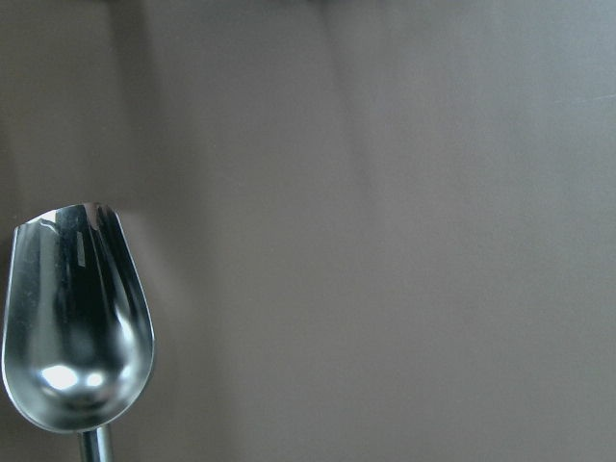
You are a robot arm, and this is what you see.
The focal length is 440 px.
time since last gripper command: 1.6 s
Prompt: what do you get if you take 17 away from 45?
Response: taking 17 away from 45 leaves 28.

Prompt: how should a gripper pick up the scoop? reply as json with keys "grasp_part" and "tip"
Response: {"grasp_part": "handle", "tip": "close firmly around the handle and keep the scoop level, since smooth metal can slip"}

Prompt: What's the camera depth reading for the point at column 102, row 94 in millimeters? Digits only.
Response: 319

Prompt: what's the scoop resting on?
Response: the scoop is resting on a plain grey surface.

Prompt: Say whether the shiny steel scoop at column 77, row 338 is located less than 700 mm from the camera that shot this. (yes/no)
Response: yes

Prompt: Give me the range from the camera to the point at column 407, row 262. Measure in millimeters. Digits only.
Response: 334

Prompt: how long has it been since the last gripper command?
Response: it's been 1.6 seconds since the last gripper command.

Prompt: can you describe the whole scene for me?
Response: a shiny metal scoop lies at the left side of a plain grey surface, with its handle running off the bottom of the photo. the rest of the surface is mostly empty, with some soft dark shadows and a few dark shapes along the top edge.

